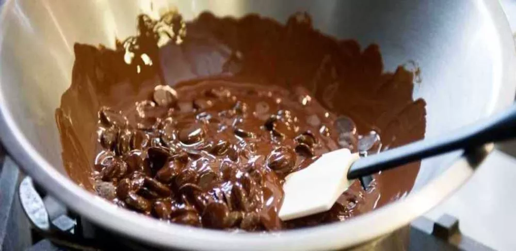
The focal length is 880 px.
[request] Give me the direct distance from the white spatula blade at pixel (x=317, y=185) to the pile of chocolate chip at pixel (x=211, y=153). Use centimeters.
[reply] 10 centimeters
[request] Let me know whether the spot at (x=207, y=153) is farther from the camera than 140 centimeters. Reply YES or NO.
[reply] NO
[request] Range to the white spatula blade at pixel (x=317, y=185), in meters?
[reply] 0.60 meters
